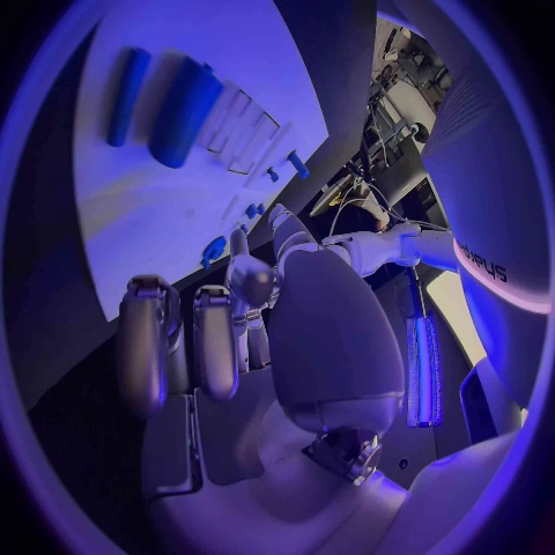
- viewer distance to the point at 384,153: 101.0 centimeters
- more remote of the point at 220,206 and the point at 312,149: the point at 312,149
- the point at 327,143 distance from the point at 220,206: 29.8 centimeters
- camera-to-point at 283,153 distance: 22.8 centimeters
